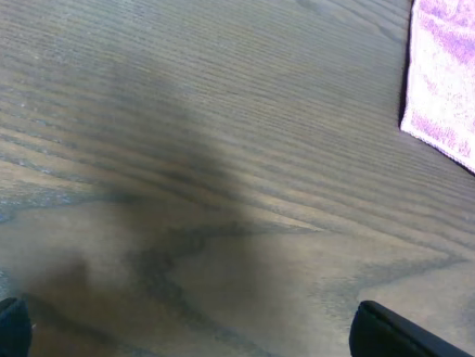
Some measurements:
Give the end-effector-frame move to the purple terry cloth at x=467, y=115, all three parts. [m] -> Right: 0.232 meters, up: 0.003 meters, forward: 0.216 meters.
